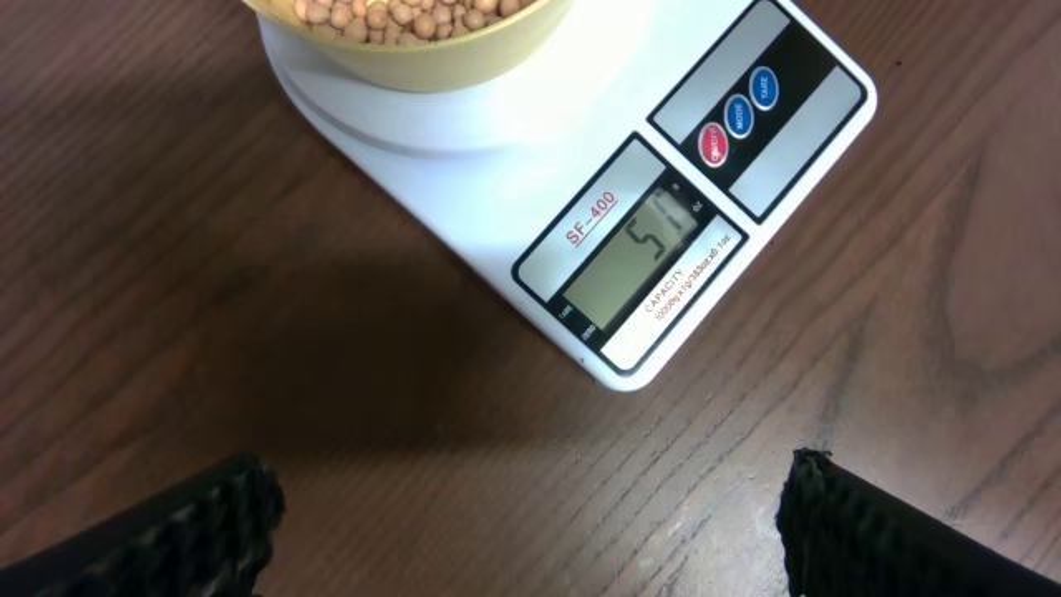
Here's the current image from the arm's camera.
the display at (x=654, y=232) physical width = 2cm
length estimate for the display at (x=654, y=232) = 5cm
